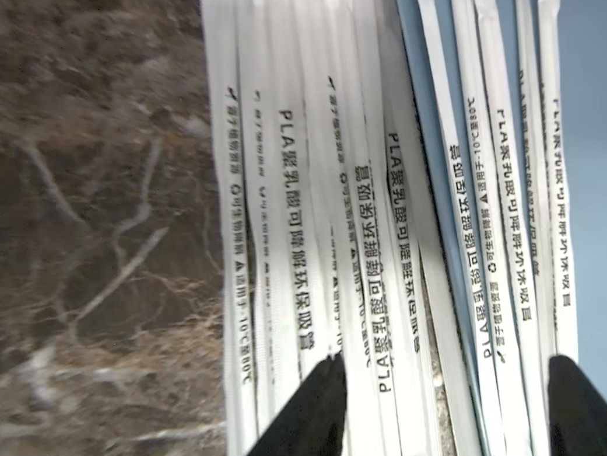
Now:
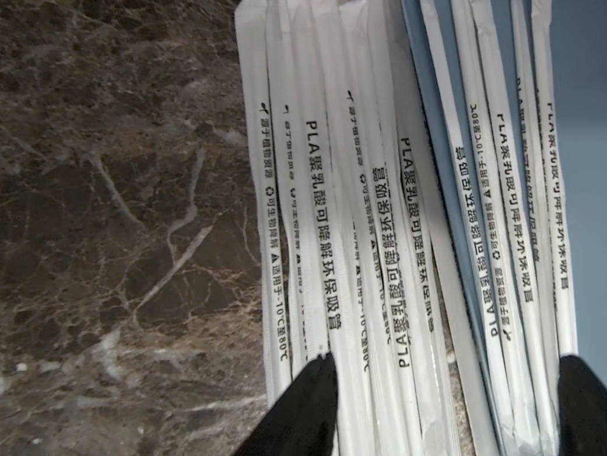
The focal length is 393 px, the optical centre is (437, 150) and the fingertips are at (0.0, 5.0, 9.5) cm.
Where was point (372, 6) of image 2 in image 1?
out of view
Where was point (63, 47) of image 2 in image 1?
out of view
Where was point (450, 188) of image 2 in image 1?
[442, 191]
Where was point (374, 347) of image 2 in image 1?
[351, 369]
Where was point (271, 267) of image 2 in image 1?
[235, 277]
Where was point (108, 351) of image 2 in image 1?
[39, 371]
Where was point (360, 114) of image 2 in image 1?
[342, 104]
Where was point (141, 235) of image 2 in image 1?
[83, 236]
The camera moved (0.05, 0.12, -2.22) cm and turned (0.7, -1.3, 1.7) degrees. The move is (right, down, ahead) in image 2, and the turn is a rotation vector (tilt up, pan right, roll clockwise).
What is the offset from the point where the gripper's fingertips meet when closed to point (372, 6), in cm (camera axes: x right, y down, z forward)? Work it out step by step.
Match in image 1: out of view, so can't triangulate
Depth ≈ 19.6 cm
Right of the camera ≈ -3.2 cm
Down from the camera ≈ -6.8 cm
From the fingertips = (right, down, depth) - fingertips = (-3.2, -6.8, 19.6) - (0.0, 5.0, 9.5) = (-3.2, -11.8, 10.1) cm
Would closing now pinch that exact spot? no
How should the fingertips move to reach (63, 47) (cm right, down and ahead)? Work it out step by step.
Match in image 1: out of view, so can't triangulate
Depth ≈ 18.1 cm
Right of the camera ≈ -17.3 cm
Down from the camera ≈ -4.5 cm
From the fingertips = (right, down, depth) - fingertips = (-17.3, -4.5, 18.1) - (0.0, 5.0, 9.5) = (-17.3, -9.5, 8.6) cm
Would closing now pinch that exact spot? no
